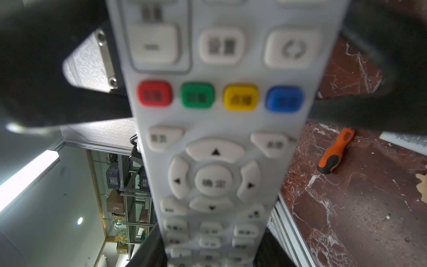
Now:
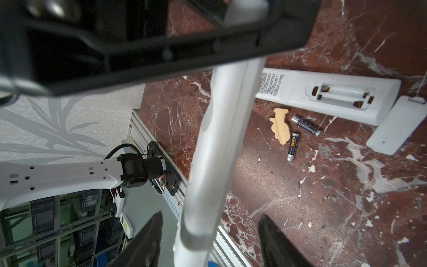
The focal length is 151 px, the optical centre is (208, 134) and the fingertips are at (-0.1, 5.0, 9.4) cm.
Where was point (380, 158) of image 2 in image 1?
out of view
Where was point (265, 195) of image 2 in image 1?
[389, 263]
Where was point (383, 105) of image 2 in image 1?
out of view
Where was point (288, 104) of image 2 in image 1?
out of view
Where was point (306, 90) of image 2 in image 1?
out of view
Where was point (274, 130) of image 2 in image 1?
[421, 191]
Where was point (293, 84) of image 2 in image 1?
out of view
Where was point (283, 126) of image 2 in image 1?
out of view
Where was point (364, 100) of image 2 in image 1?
out of view
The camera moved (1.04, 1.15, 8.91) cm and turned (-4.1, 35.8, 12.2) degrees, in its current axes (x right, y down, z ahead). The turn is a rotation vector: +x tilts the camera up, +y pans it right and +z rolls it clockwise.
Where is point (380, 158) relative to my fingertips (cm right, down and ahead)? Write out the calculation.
Same point in image 1: out of view, so can't triangulate
Depth by eye ≈ 18.2 cm
Right of the camera ≈ 20.9 cm
Down from the camera ≈ 2.7 cm
Offset = (right, down, depth) - fingertips = (20.9, 2.7, 18.2) - (-0.1, 5.0, 9.4) = (21.0, -2.3, 8.8) cm
Would closing now pinch that exact spot? no
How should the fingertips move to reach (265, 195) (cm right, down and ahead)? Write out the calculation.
Same point in image 1: (389, 263)
Lens distortion: small
Without the rotation = (389, 263) rotated by (4.1, -35.8, -12.2) degrees = (256, 187)
Parallax in x = 256 - 265 = -9 px, too small to triangulate
Depth by eye ≈ 27.8 cm
Right of the camera ≈ 10.6 cm
Down from the camera ≈ 10.5 cm
Offset = (right, down, depth) - fingertips = (10.6, 10.5, 27.8) - (-0.1, 5.0, 9.4) = (10.7, 5.5, 18.4) cm
Would closing now pinch that exact spot? no
